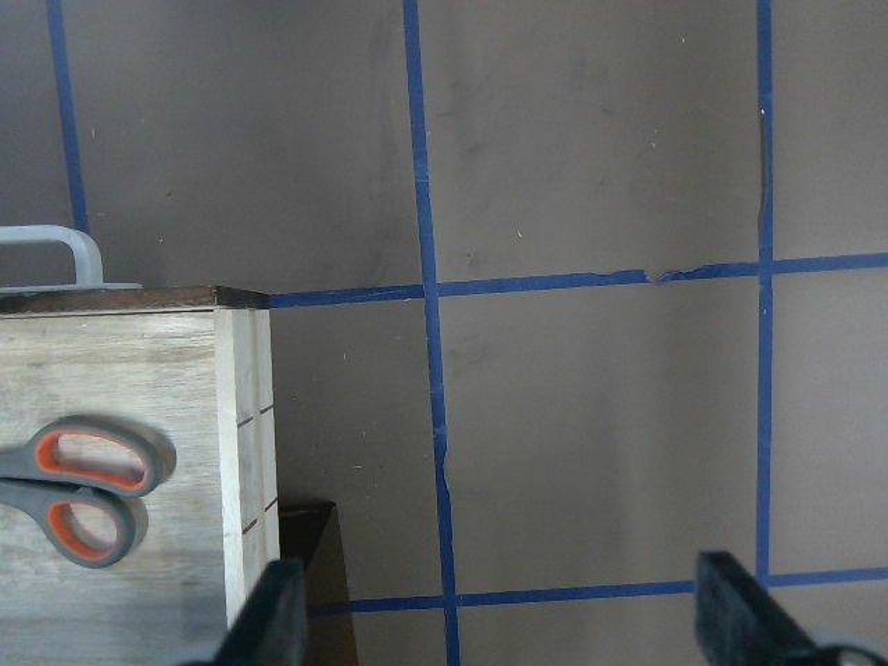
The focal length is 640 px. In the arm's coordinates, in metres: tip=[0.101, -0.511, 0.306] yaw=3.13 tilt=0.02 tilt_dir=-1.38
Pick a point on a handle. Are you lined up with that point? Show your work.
Handle: at (57, 507)
Where the gripper would land: (468, 378)
Error right in the picture ~ -0.229 m
Error up in the picture ~ -0.047 m
Picture right, in the arm's axes = (cos(yaw), sin(yaw)) = (cos(3.13), sin(3.13)) = (-1.000, 0.012)
Picture up, in the arm's axes = (-sin(yaw), cos(yaw)) = (-0.012, -1.000)
Move = error right * picture right + error up * picture up = -0.229 * (-1.000, 0.012) + (-0.047) * (-0.012, -1.000) = (0.230, 0.044) m
Goal = tip + move = (0.101, -0.511) + (0.230, 0.044) = (0.331, -0.467) m
Distance to move = sqrt(0.230**2 + 0.044**2) = 0.234 m
Lined up (within 0.02 m)? 0.234 >= 0.02, so no
